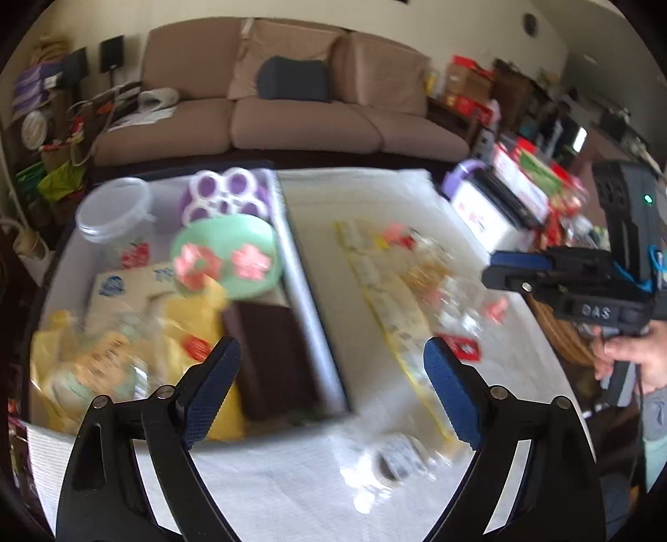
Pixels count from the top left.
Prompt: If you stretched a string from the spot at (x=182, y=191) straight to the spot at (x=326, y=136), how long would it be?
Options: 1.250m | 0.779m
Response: 0.779m

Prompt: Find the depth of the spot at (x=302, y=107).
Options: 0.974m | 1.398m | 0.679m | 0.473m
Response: 0.974m

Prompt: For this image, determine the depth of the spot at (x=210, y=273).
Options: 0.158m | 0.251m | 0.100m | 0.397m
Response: 0.251m

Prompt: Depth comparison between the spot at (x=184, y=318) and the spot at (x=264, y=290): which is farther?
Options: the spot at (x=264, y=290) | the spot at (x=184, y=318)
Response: the spot at (x=264, y=290)

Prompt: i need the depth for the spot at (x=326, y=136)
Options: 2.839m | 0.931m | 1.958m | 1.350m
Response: 0.931m

